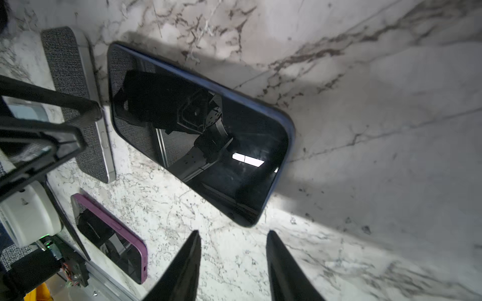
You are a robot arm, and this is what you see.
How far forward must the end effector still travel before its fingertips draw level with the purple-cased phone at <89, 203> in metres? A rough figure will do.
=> Around 0.12m forward.
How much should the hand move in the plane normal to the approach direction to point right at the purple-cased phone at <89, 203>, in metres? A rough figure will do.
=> It's 0.20m to the left and 0.09m down.
